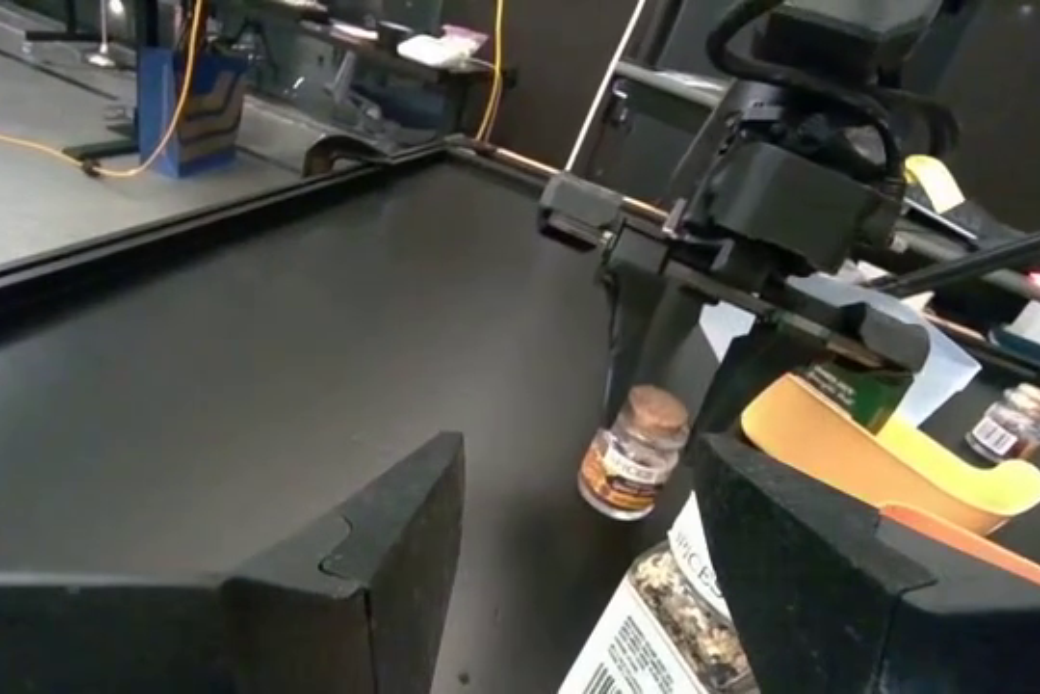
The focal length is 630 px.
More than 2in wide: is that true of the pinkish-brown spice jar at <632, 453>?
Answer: no
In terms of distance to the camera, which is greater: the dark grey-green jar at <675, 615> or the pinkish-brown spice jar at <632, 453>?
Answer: That's the pinkish-brown spice jar.
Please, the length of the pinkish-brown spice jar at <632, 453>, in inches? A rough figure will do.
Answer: My estimate is 3in.
